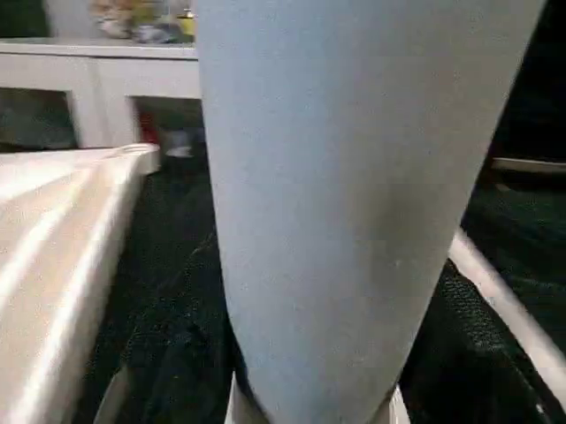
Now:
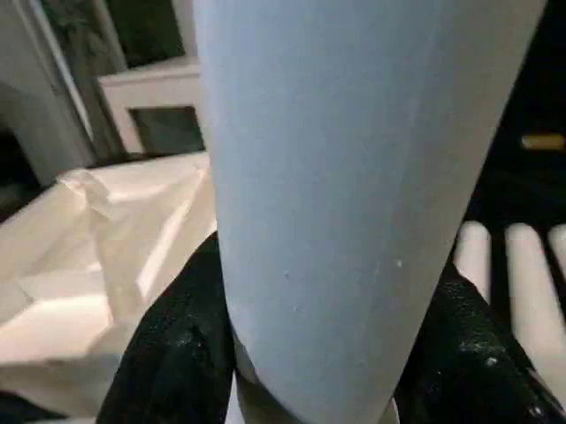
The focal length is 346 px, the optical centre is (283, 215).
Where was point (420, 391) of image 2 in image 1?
on the gripper
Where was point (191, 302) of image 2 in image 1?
on the gripper
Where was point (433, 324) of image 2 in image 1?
on the gripper
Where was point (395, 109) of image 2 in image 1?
out of view
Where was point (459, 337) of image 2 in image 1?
on the gripper
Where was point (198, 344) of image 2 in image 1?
on the gripper
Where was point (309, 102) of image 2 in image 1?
out of view
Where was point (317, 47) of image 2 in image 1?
out of view
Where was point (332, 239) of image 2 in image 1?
out of view
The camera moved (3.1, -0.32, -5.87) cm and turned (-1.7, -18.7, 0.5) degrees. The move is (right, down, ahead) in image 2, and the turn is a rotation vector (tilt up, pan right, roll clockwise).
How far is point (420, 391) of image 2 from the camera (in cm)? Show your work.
Match in image 1: it moves with the camera, so can't triangulate
Depth by eye ≈ 7.1 cm
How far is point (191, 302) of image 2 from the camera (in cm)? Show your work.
Match in image 1: it moves with the camera, so can't triangulate
Depth by eye ≈ 6.8 cm
